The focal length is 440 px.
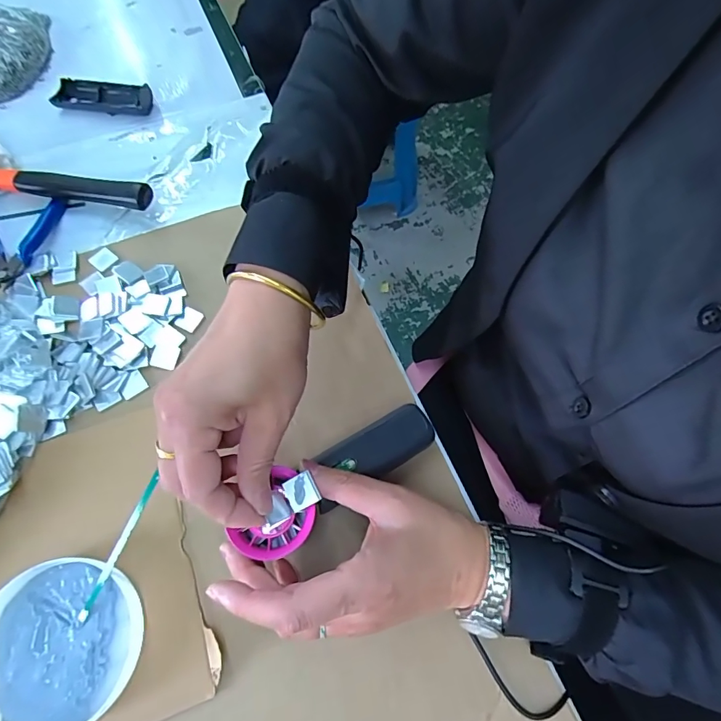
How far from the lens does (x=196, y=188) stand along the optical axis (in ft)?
1.476

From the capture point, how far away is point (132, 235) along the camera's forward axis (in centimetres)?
42.5

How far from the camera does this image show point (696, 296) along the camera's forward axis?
17.4 cm

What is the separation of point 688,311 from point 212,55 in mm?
597

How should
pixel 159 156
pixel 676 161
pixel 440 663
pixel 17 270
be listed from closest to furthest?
1. pixel 676 161
2. pixel 440 663
3. pixel 17 270
4. pixel 159 156

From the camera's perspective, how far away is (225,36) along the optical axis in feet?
1.817

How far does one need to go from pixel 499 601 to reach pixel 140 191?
44.6cm

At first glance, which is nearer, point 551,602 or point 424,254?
point 551,602

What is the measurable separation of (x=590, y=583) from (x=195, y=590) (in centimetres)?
25.8

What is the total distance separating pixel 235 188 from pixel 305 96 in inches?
7.65

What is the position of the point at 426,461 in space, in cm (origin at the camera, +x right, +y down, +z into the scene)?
(5.1, 8.0, 34.1)

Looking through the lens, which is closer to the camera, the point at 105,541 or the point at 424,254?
the point at 105,541

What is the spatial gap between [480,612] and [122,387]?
313mm

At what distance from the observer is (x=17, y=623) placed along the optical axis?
0.288 m

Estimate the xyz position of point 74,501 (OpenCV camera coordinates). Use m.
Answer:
(-0.214, 0.106, 0.326)

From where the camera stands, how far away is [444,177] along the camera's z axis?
142.6 centimetres

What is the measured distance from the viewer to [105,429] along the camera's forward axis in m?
0.346

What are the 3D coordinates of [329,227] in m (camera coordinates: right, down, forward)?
(-0.020, -0.086, 0.282)

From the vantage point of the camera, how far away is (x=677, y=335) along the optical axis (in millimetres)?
184

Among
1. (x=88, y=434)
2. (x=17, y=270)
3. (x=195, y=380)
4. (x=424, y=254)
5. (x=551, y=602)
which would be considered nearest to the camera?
(x=195, y=380)

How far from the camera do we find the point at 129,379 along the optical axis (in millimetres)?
359

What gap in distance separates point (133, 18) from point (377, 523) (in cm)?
70.2

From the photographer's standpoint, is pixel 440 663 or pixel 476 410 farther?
pixel 476 410
